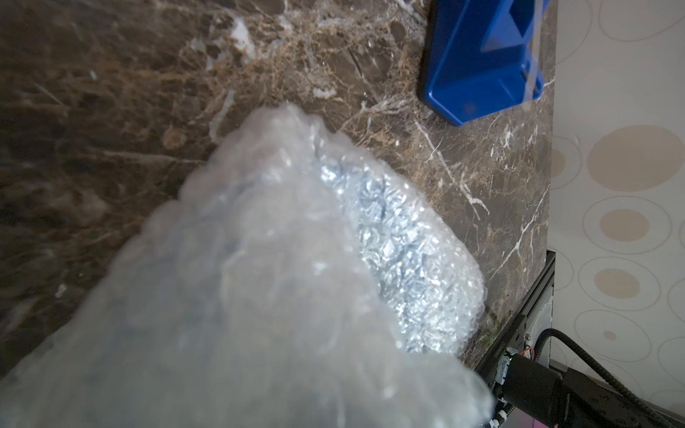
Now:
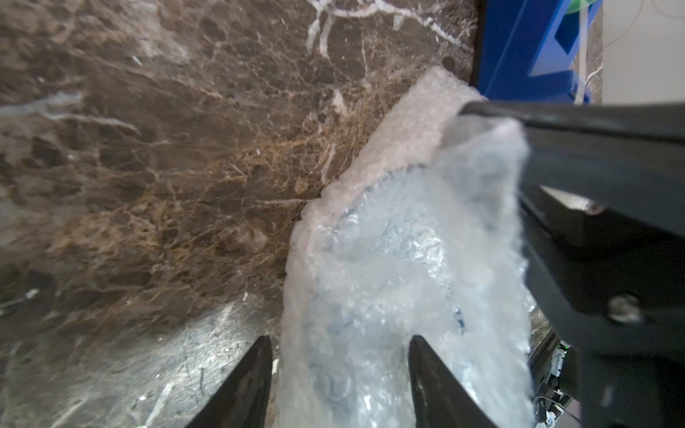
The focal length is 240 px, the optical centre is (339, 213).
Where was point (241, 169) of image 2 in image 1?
[56, 95]
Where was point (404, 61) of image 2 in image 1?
[340, 10]
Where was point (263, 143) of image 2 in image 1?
[104, 64]
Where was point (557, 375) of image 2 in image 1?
[501, 383]
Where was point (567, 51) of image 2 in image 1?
[522, 34]
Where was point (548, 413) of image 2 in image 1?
[491, 421]
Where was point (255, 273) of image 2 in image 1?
[83, 257]
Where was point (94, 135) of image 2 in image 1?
out of view
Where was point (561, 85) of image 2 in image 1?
[513, 59]
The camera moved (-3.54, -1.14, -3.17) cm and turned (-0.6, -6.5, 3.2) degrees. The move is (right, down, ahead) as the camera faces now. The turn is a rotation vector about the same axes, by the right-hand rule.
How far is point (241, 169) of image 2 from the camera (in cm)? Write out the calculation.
In image 1: (56, 95)
Lens distortion: small
Without the rotation = (56, 95) rotated by (0.6, 6.5, -3.2) degrees = (107, 119)
Disparity in x = 107 - 241 = -134 px
Pixels from centre = 107 - 339 = -232 px
Depth = (focal length * move right - pixels from centre * move ahead) / disparity = (240 * (-3.54) - (-232) * (-3.17)) / (-134) = (-849.6 - 735.44) / (-134) = -1585.04 / (-134) = 11.8 cm
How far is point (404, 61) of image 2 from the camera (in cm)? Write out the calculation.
In image 1: (340, 10)
Lens distortion: small, but non-square pixels can throw off triangulation
Estimated depth ≈ 16.9 cm
